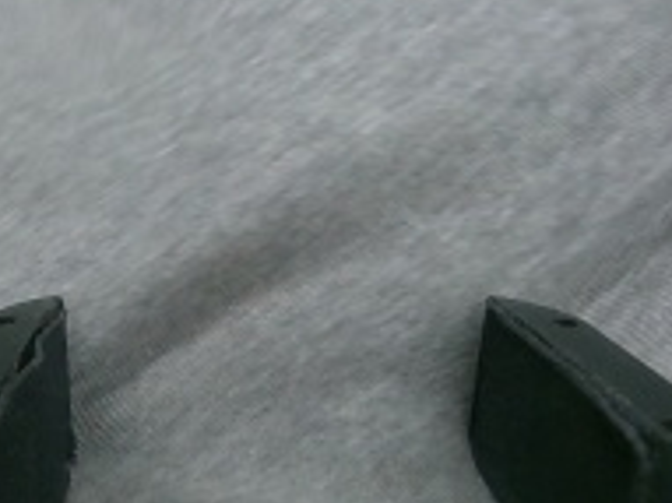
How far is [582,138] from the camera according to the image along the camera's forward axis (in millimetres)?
106

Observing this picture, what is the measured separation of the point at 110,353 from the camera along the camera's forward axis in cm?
9.1

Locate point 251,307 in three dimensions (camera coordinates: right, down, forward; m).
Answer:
(-0.011, 0.007, 0.096)

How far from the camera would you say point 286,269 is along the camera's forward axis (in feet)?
0.321

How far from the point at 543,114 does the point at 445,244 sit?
22 millimetres

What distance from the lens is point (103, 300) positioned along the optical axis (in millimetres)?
92

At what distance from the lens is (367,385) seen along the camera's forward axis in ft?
0.306

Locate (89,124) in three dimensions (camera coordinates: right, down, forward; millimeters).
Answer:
(-36, -19, 109)

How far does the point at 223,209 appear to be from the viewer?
0.098 m

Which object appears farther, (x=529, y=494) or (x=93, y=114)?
(x=93, y=114)

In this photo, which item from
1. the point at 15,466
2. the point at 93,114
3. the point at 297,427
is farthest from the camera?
the point at 93,114

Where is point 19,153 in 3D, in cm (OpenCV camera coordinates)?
(-4.6, -1.5, 10.6)

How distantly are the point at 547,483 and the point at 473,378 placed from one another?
0.019 meters

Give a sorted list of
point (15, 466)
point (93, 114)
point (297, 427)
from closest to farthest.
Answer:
1. point (15, 466)
2. point (297, 427)
3. point (93, 114)

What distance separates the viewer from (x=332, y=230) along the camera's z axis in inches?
3.91

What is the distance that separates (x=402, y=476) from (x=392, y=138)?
0.140ft

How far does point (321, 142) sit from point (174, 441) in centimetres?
4.6

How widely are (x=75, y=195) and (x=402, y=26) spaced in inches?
2.05

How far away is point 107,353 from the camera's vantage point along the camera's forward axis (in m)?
0.091

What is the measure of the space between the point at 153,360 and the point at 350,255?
2.8cm

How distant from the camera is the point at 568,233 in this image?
0.335 feet

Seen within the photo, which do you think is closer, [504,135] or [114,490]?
[114,490]

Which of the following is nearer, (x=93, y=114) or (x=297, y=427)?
(x=297, y=427)
